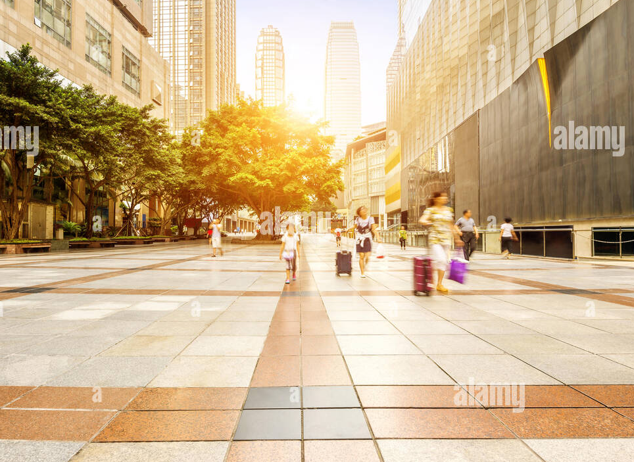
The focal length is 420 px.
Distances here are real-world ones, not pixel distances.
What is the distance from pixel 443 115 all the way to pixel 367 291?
127 feet

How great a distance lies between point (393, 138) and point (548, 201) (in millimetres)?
45923

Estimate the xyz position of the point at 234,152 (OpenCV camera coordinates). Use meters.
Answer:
(-7.01, -6.57, 35.19)

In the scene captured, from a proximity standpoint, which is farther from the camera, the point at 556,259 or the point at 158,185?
the point at 158,185

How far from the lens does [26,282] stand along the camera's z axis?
9.98 metres

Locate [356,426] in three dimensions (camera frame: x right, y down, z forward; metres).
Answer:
(0.26, 1.33, 2.77)

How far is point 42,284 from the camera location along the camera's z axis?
31.7 ft

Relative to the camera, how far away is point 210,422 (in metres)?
2.79

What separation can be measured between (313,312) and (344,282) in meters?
4.49

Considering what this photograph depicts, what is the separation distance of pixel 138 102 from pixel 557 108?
158 feet

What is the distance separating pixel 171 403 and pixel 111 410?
1.41ft

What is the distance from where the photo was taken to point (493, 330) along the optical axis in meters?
5.65

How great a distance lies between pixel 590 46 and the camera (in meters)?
22.7

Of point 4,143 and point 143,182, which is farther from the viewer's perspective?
point 143,182

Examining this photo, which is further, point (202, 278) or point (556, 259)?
point (556, 259)

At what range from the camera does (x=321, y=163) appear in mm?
34826

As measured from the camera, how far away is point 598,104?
2196cm

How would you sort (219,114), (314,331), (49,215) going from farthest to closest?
(219,114)
(49,215)
(314,331)

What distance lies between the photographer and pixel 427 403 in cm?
320

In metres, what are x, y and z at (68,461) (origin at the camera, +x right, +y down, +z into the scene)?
(-1.43, 1.32, 2.25)

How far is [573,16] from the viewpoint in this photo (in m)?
24.6

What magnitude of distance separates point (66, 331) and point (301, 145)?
32074 millimetres

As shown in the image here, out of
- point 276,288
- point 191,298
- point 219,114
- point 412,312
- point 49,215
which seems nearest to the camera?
point 412,312
